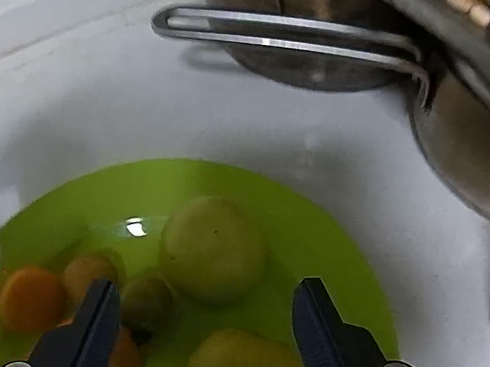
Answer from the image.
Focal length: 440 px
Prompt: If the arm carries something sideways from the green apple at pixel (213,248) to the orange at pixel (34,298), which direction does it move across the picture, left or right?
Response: left

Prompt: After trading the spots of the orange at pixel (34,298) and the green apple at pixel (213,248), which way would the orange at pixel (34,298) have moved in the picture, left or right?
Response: right

